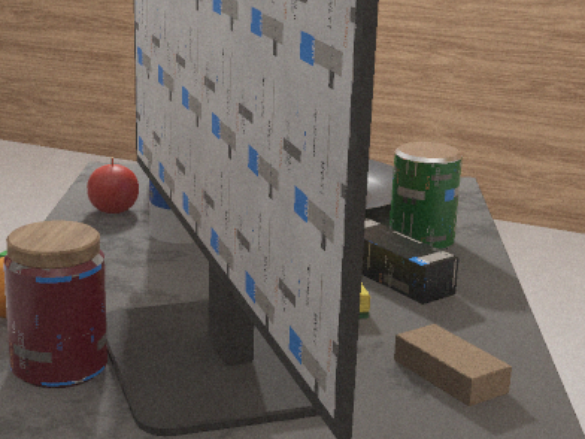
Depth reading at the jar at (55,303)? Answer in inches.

32.5 inches

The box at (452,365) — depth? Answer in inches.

34.4 inches

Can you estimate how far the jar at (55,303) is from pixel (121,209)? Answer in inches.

17.0 inches

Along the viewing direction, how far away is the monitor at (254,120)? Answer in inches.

28.3 inches

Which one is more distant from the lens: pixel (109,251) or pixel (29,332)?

pixel (109,251)

